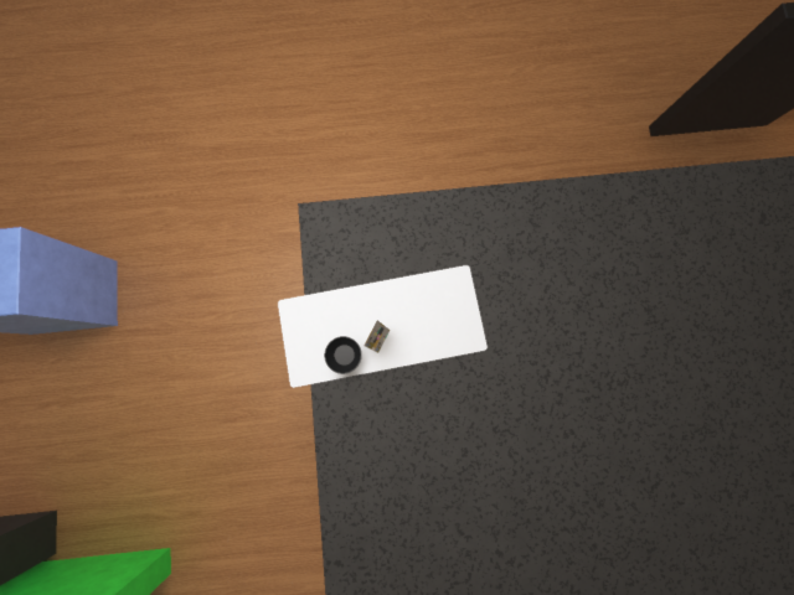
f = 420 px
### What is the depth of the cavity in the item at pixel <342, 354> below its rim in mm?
30 millimeters.

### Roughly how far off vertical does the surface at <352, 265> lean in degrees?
90 deg.

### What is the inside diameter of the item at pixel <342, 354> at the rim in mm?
89 millimeters.

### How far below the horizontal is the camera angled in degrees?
82 deg.

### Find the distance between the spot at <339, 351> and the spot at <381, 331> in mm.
134 millimeters.

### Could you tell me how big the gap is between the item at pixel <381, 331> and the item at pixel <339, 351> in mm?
15 millimeters.

